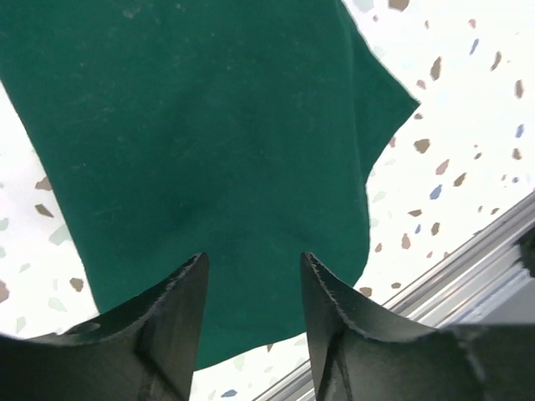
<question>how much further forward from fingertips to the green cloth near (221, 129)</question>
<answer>Counting only the direction the gripper points, the green cloth near (221, 129) is ahead of the jaw tips by 84 mm.</answer>
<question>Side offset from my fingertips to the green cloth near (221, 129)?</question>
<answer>The lateral offset of the green cloth near (221, 129) from the gripper fingertips is 22 mm left.</answer>
